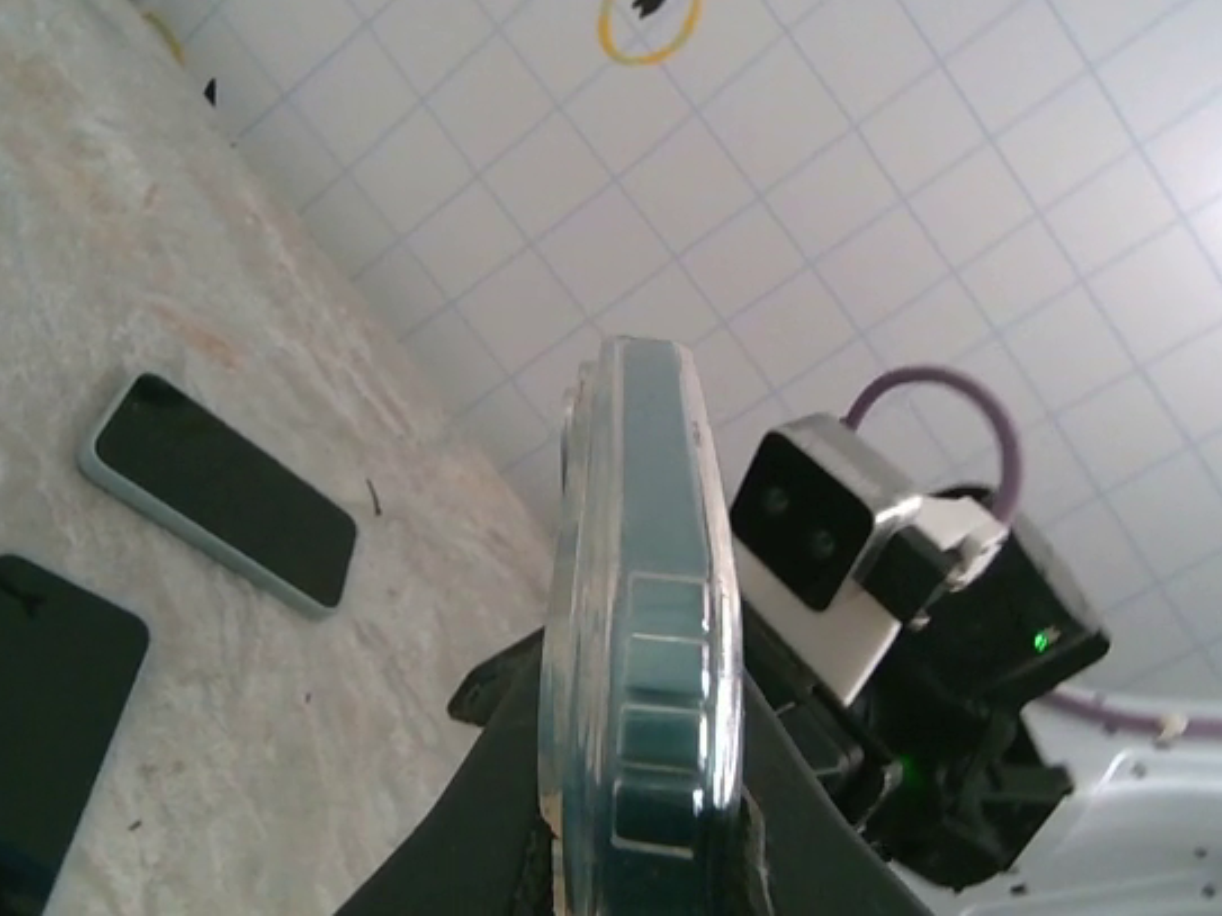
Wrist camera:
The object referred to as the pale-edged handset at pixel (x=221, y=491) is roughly 145 mm long.
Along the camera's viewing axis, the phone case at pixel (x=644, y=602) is 69 mm out.
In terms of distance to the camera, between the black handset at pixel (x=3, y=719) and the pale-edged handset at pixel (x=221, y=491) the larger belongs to the pale-edged handset.
